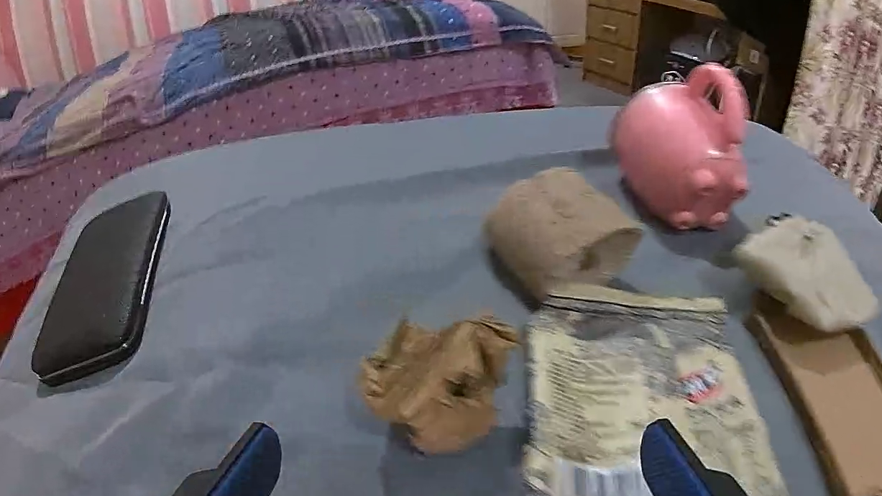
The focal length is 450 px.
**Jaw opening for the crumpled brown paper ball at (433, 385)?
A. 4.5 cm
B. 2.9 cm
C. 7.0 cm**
A

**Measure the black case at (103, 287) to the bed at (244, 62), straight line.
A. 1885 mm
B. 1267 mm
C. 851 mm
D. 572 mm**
C

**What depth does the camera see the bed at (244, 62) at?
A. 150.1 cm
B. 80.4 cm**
B

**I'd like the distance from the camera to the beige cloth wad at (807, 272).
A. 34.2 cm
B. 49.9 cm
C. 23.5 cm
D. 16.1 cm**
D

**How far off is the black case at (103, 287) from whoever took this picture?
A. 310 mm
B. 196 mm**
B

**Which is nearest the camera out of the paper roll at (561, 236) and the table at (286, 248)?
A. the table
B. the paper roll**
B

